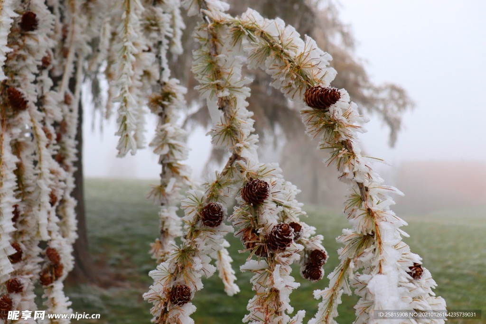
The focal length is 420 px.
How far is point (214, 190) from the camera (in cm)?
34.9
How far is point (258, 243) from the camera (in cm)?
33.0
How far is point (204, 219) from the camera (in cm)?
34.3
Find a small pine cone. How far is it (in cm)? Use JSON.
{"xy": [321, 97], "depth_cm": 33.1}
